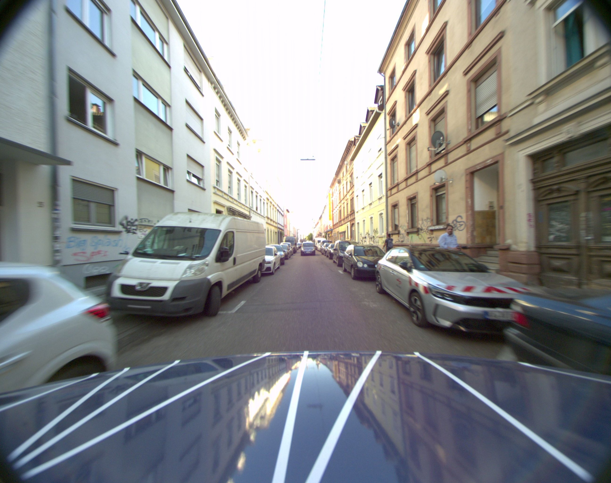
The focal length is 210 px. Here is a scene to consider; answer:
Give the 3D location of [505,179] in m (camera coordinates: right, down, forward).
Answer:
(6.06, -1.97, 6.56)

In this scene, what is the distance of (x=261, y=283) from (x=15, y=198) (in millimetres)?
6830

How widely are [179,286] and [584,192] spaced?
9025mm

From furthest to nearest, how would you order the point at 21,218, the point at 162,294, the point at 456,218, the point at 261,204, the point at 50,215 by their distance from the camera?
the point at 261,204 → the point at 456,218 → the point at 50,215 → the point at 21,218 → the point at 162,294

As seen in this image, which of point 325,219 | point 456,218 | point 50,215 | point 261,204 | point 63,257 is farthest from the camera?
point 325,219

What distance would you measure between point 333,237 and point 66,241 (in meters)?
49.5

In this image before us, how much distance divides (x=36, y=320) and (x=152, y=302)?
8.08 feet

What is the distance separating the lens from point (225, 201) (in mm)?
15173

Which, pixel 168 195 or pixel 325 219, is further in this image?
pixel 325 219

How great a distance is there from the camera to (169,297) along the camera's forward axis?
3.95 m

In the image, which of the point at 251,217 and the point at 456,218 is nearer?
the point at 456,218

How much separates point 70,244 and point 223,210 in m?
9.91

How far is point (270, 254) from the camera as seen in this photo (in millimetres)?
11621

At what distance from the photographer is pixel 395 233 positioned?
14654 millimetres

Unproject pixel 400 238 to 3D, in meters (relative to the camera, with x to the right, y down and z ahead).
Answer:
(6.19, -0.35, 14.16)

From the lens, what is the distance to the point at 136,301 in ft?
13.1

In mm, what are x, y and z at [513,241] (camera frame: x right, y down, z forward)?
(6125, -75, 6348)

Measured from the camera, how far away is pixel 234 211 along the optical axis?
16.5m

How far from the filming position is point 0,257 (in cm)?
421

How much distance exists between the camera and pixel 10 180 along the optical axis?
4172 mm

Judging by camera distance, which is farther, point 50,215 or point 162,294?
point 50,215

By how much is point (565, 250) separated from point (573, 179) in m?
1.68

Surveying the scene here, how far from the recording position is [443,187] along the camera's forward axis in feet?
31.6
